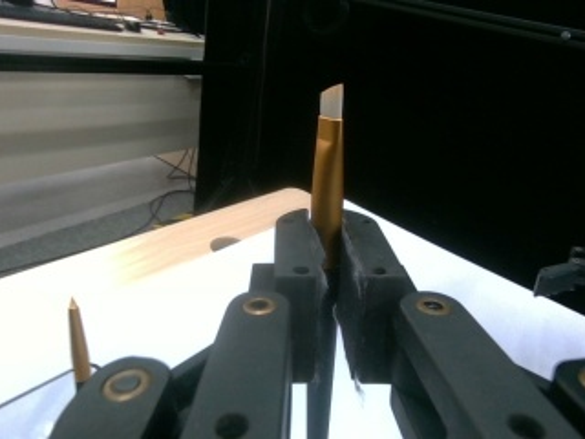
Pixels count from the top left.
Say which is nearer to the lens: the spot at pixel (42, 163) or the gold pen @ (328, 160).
The gold pen @ (328, 160)

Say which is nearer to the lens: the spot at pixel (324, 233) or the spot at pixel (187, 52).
The spot at pixel (324, 233)

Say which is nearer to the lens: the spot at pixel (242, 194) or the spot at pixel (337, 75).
The spot at pixel (337, 75)

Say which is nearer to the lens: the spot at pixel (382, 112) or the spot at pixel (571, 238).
The spot at pixel (571, 238)

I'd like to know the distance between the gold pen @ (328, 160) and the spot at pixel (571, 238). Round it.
Approximately 1.2m

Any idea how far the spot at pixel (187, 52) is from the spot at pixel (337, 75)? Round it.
Approximately 0.7m

